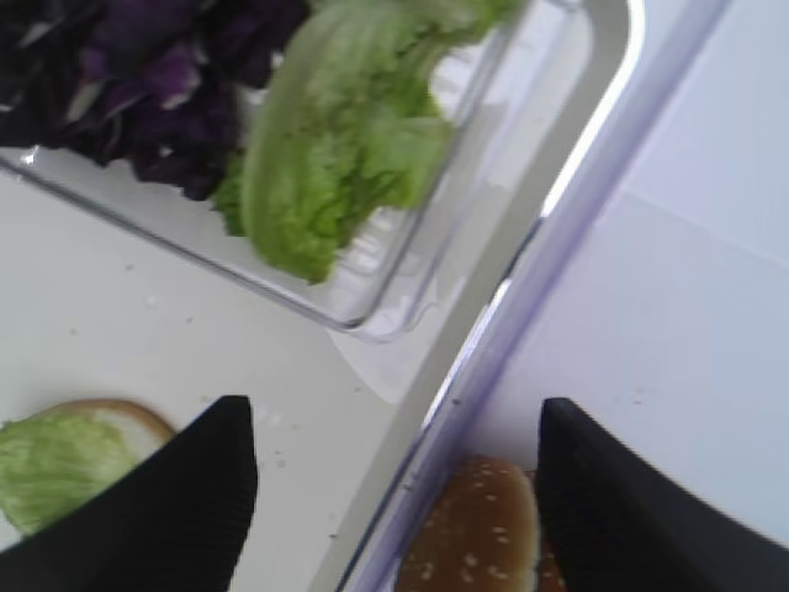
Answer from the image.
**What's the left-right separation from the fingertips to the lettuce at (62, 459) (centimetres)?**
Left by 13.9 cm.

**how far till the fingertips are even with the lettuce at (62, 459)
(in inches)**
4.3 in.

